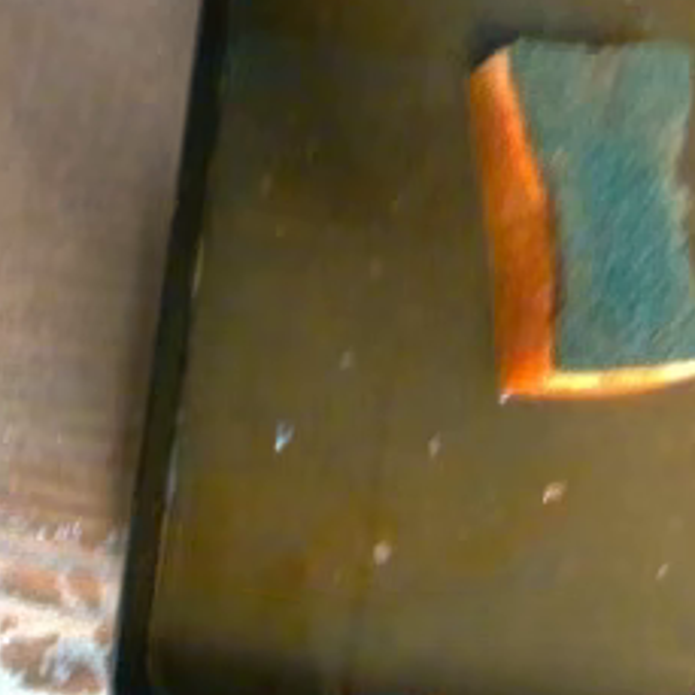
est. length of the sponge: 9.1 cm.
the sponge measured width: 5.1 cm.
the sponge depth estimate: 25.4 cm.
